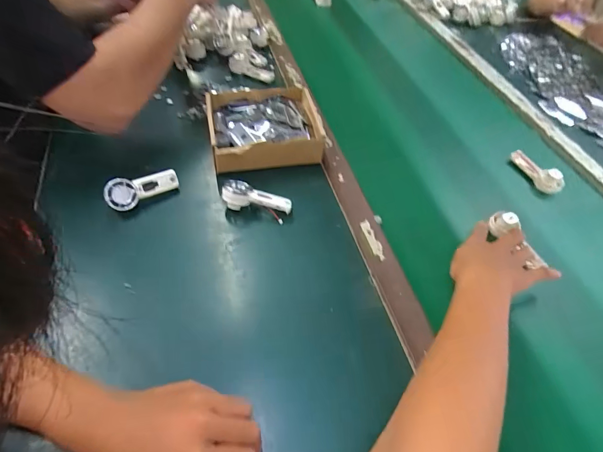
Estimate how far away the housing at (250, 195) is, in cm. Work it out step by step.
Edges: (221, 195), (290, 200)
Real span ≈ 9.4 cm
Apparent span = √((290 - 221)² + (200 - 195)²) = 69 px
Focal length ≈ 370 px
Depth = focal length × real span / apparent span = 370 × 9.4 / 69 = 50.4 cm
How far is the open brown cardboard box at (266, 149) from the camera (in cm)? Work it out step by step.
Edges: (209, 131), (325, 131)
Real span ≈ 18.5 cm
Apparent span = 325 - 209 = 116 px
Depth = focal length × real span / apparent span = 370 × 18.5 / 116 = 59.0 cm
